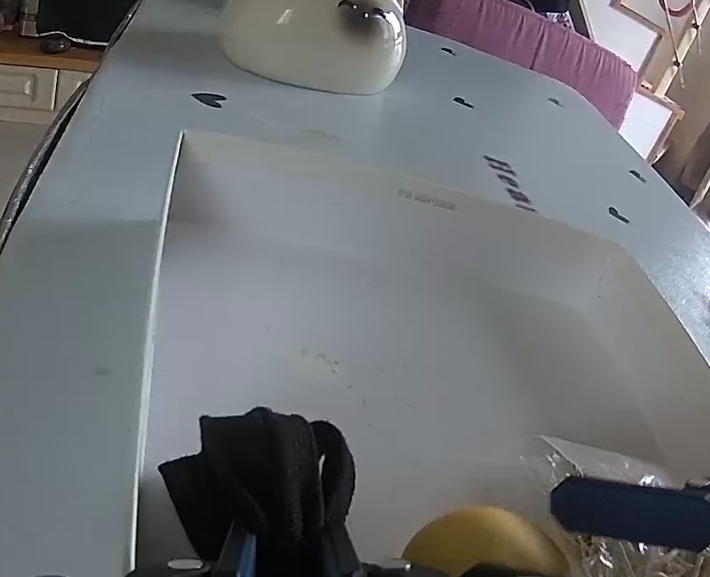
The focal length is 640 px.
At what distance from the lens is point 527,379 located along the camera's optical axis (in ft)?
1.005

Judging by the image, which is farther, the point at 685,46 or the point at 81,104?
the point at 685,46

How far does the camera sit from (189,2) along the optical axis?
2.236 ft

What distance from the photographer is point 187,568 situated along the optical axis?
0.096 metres

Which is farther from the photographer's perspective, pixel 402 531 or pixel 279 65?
pixel 279 65

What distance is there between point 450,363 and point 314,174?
0.369 ft

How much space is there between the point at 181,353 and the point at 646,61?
2.235 metres

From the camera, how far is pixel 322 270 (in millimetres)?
315

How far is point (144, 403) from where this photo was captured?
0.206m

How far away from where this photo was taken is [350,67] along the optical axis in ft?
1.777

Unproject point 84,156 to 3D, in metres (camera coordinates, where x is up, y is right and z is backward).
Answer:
(0.080, -0.152, -0.337)

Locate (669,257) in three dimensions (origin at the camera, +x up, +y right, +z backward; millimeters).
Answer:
(40, 304, -560)

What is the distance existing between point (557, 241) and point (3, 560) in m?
0.321

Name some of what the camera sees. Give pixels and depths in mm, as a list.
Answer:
- white box [374,178]: 319 mm
- white ceramic cat [314,25]: 509 mm

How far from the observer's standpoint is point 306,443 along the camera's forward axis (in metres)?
0.157

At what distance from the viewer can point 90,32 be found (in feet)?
5.643

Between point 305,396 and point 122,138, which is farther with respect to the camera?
point 122,138

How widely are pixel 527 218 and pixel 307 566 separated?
26.5 cm
